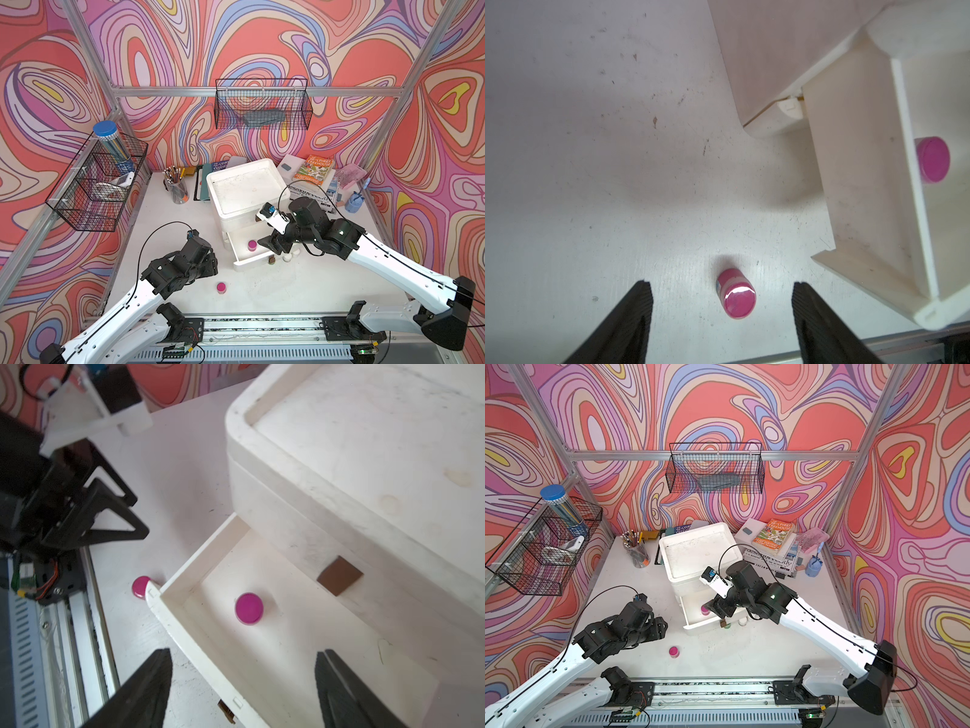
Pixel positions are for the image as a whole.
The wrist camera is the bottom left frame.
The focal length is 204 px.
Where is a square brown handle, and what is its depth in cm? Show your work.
Pixel: (339, 574)
Edges: (328, 565), (349, 586)
Apparent size = √((349 − 328)² + (586 − 565)²) = 30 px
Actual size ≈ 2.4 cm
Distance = focal length × actual size ÷ apparent size = 204 × 2.4 ÷ 30 = 16.3 cm
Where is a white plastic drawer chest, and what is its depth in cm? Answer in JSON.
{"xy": [407, 458], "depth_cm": 15.5}
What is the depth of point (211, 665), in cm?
18.5
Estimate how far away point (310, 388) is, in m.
0.184
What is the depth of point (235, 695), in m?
0.175
